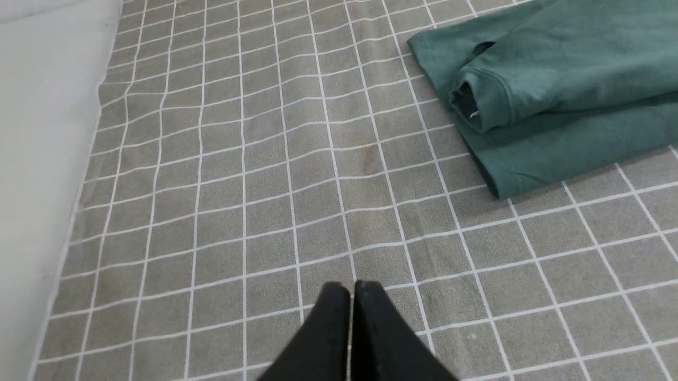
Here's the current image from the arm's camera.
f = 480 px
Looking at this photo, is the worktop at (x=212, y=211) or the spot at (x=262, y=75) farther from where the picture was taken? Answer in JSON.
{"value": "spot at (x=262, y=75)"}
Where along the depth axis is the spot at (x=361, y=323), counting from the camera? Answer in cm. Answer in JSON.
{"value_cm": 9.8}
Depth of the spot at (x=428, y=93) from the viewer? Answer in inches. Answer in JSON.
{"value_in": 19.3}
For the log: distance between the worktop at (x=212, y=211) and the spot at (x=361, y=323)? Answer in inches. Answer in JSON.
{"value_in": 15.2}
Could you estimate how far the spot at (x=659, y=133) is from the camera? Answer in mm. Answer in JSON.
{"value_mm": 393}
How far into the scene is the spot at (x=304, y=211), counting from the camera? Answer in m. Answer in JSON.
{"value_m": 0.439}
